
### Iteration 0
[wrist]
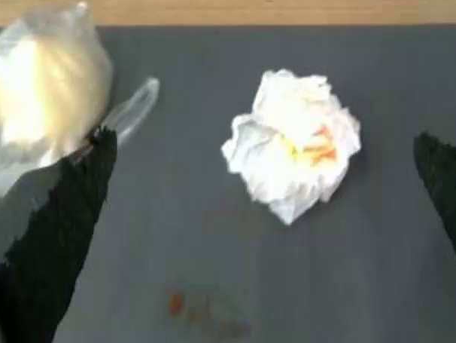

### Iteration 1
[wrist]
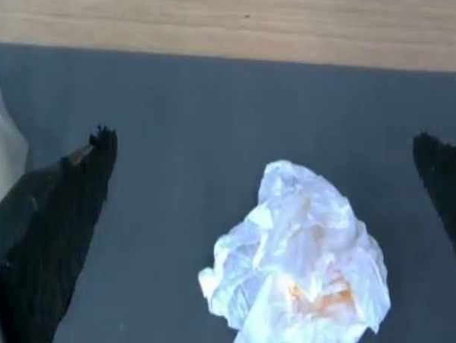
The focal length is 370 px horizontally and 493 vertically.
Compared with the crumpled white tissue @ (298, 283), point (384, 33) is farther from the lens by 9 centimetres.
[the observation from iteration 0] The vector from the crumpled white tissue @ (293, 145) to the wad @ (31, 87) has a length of 16 centimetres.
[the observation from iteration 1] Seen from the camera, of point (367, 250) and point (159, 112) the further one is point (159, 112).
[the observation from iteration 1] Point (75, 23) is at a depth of 24 centimetres.
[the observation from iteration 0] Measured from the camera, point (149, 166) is 25 centimetres away.
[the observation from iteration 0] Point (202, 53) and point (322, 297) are 17 centimetres apart.
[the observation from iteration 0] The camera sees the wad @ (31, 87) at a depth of 23 centimetres.
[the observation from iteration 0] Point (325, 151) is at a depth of 23 centimetres.
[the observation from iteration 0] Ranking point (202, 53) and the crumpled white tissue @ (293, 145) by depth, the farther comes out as point (202, 53).
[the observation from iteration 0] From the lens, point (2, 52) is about 23 centimetres away.
